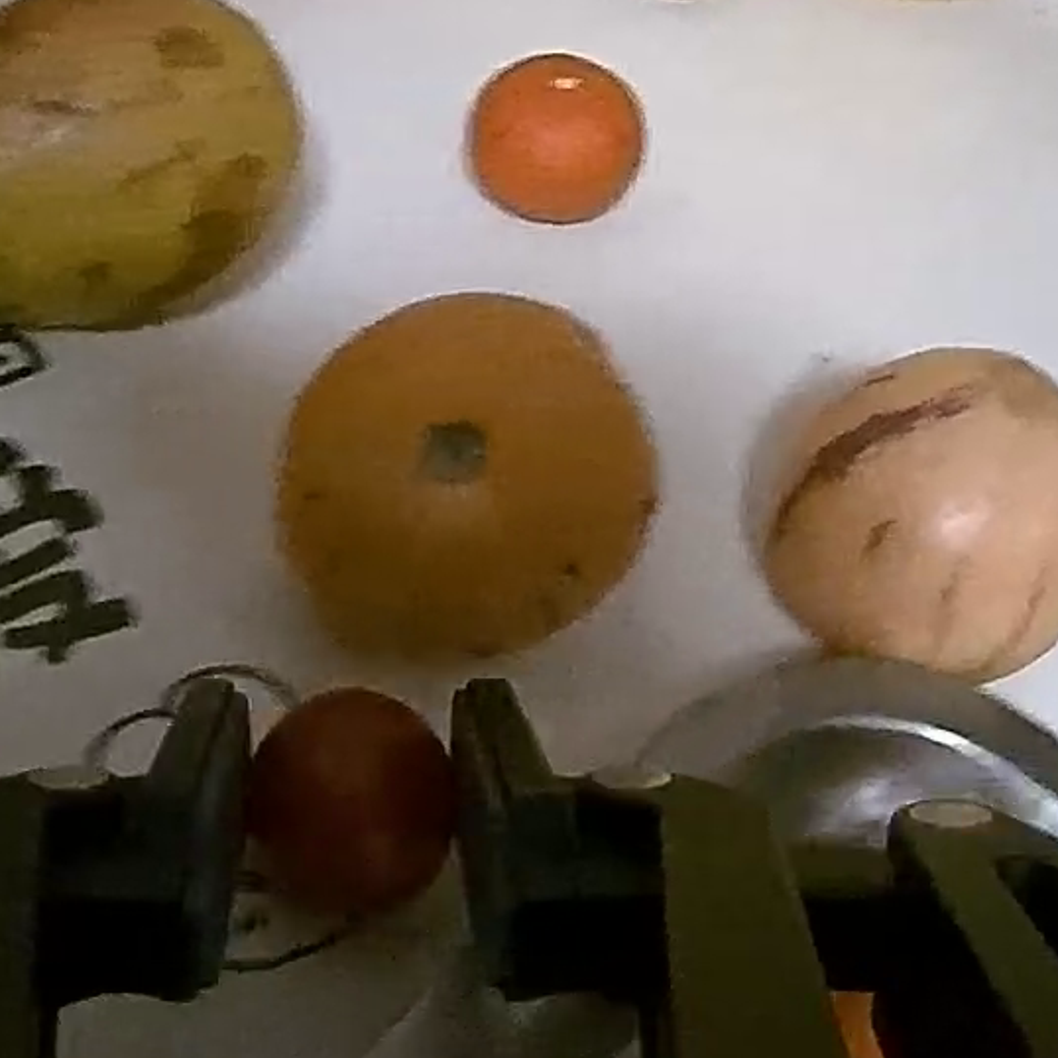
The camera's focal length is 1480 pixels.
Operator: If the picture loses rows of pixels from its top, does the tan fruit located at <469, 480> outlast the small orange fruit located at <555, 134>?
Robot: yes
Operator: Assuming identical actual sizes, which would cover fewer pixels: the small orange fruit located at <555, 134> or the tan fruit located at <469, 480>?
Robot: the small orange fruit
